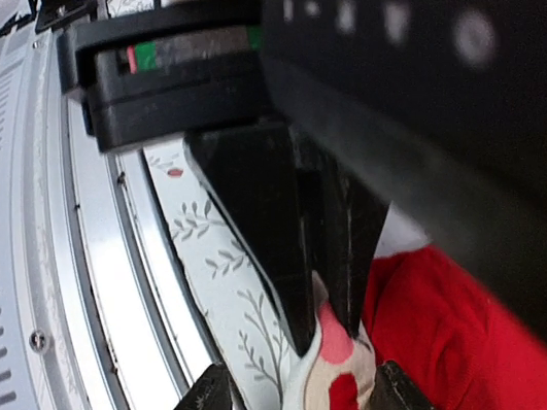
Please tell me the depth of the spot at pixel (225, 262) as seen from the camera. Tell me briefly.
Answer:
14.5 cm, roughly.
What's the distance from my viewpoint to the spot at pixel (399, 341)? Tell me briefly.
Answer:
I'd say 11.2 cm.
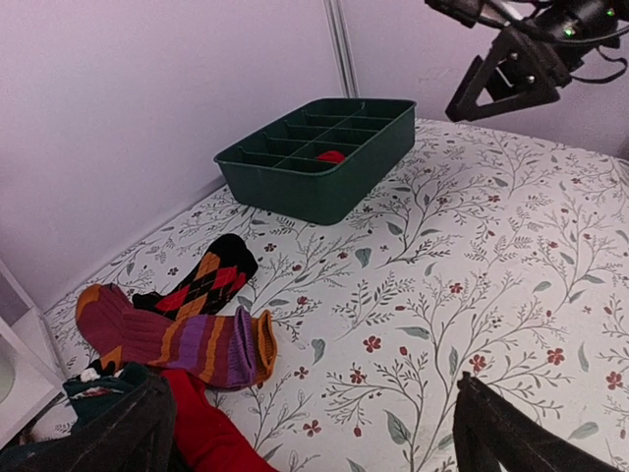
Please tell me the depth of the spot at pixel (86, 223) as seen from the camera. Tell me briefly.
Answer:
47.7 cm, roughly.
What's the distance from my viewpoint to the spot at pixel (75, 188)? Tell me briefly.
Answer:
I'd say 44.6 cm.
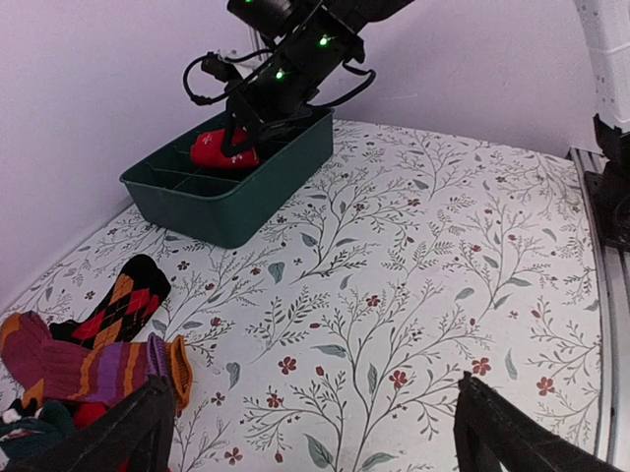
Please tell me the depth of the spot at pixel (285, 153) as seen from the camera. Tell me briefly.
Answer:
44.3 cm, roughly.
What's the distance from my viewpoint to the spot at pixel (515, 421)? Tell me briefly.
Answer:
I'd say 6.1 cm.
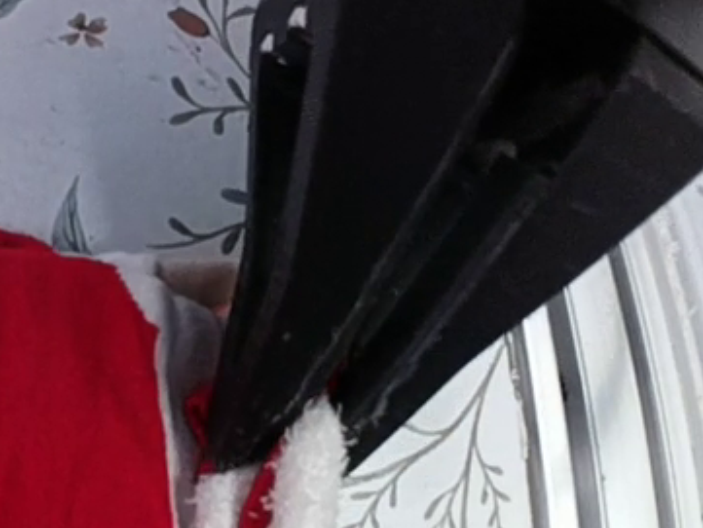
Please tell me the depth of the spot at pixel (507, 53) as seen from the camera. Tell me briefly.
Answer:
6.6 cm, roughly.
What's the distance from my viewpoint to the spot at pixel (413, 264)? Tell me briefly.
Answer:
I'd say 8.5 cm.
